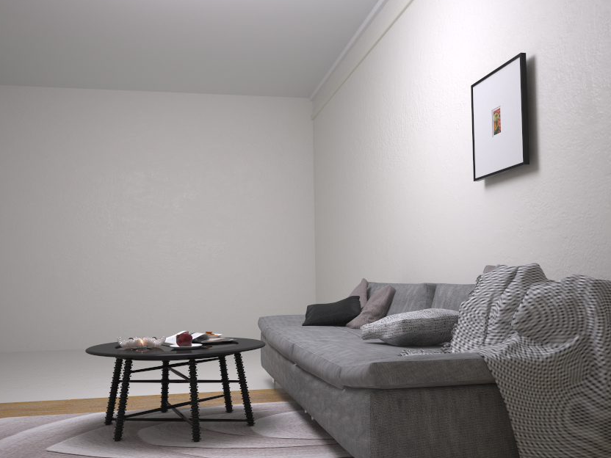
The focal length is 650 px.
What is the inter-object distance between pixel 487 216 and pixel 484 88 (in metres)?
0.74

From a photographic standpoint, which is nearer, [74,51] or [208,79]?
[74,51]

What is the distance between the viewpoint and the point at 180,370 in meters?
5.83

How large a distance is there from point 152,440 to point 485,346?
5.51ft

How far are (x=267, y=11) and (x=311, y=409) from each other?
3.99m

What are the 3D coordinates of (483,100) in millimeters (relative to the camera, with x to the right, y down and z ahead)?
(1019, -733, 3734)

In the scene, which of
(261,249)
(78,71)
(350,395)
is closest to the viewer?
(350,395)

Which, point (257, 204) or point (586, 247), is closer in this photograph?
point (586, 247)

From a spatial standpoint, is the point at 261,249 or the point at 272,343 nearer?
the point at 272,343

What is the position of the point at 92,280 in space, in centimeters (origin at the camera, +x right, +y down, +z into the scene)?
(-261, 63, 800)

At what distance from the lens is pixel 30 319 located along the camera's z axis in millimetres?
7825

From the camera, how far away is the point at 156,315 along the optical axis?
8.11m

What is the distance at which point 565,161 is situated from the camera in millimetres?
3057

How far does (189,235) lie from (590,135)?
6.07m

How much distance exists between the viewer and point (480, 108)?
3770 mm

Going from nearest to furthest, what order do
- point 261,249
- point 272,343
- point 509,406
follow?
point 509,406 → point 272,343 → point 261,249

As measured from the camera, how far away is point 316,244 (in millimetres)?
8505

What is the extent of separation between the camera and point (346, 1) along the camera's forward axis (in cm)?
573

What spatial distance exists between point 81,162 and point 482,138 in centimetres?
576

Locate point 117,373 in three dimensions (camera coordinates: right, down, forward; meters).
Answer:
(-1.02, 0.79, 3.52)

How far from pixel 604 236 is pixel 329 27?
4.19 m

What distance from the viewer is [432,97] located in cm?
464

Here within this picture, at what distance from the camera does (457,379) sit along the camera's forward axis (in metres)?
2.22
